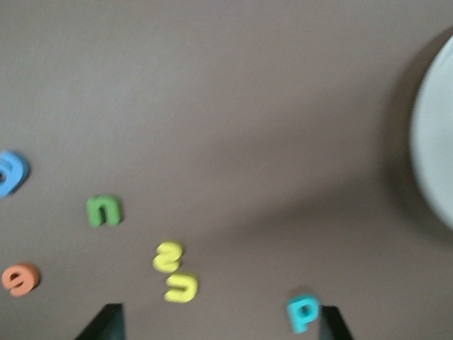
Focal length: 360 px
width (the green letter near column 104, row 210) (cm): 2.6
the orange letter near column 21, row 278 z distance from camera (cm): 30.0
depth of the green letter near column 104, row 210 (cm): 29.7
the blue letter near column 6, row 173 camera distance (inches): 11.1
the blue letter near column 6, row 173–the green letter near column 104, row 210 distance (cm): 7.9
